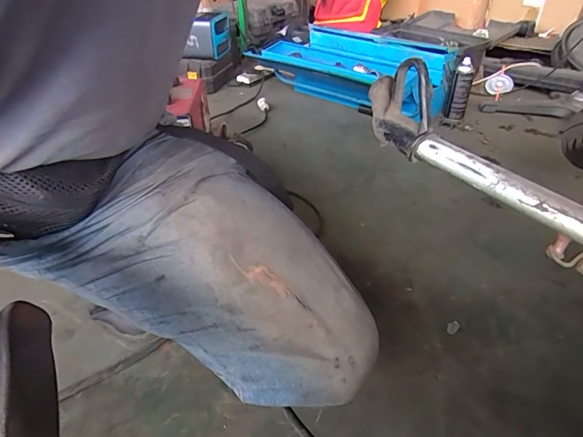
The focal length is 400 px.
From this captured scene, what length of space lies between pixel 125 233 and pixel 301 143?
2.851 ft

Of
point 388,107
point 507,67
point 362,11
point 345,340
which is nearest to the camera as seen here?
point 388,107

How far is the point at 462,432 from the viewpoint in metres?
0.502

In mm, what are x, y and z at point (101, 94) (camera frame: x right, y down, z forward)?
(-133, -86, 281)

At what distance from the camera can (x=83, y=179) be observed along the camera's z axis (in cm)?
35.0

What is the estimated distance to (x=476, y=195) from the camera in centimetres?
94.0

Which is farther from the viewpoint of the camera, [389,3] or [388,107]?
[389,3]

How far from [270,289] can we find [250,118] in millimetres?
1059

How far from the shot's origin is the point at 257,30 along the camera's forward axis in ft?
5.742

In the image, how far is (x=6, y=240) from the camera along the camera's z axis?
0.339 meters

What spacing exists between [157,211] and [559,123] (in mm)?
1336

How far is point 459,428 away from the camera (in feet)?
1.657

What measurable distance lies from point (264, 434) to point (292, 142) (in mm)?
866

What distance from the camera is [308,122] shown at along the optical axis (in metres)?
1.311

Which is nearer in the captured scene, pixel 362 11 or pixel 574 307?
pixel 574 307

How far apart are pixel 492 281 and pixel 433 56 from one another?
877 mm

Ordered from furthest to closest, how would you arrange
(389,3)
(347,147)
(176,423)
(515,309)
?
(389,3), (347,147), (515,309), (176,423)

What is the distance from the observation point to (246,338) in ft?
1.198

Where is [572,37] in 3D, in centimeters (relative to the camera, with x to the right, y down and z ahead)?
(105.1, -67.7, 150.6)

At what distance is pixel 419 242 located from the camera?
835 millimetres

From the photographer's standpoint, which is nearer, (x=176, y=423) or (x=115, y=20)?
(x=115, y=20)

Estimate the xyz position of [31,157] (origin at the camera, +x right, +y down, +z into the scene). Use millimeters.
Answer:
(-189, -44, 293)

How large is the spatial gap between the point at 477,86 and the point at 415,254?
1153 mm
